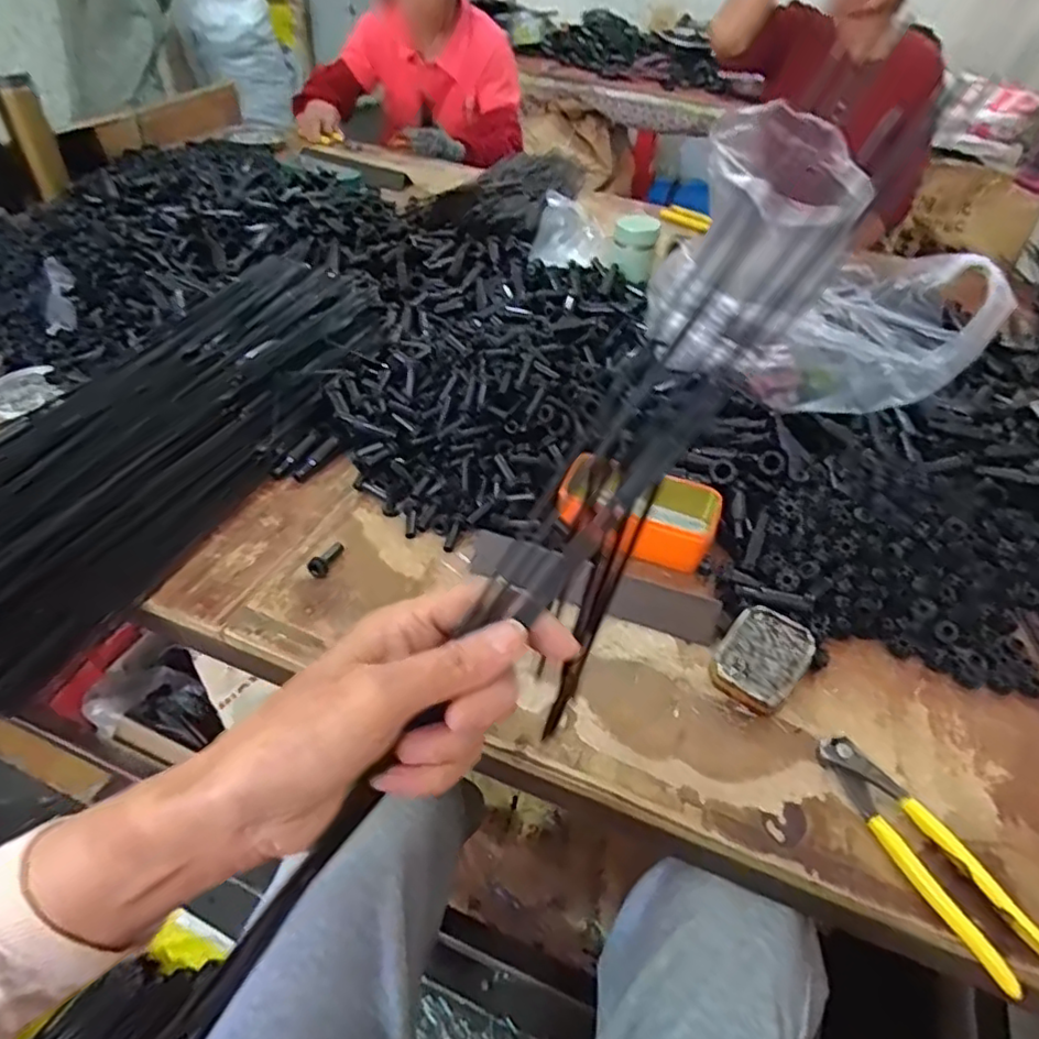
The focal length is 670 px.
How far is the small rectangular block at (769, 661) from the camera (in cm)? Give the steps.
Edge pixels: (788, 617), (734, 700)
Real span ≈ 8.0 cm
Apparent span = √((788 - 734)² + (700 - 617)²) = 99 px
Depth = focal length · real span / apparent span = 670 · 8.0 / 99 = 54.1 cm
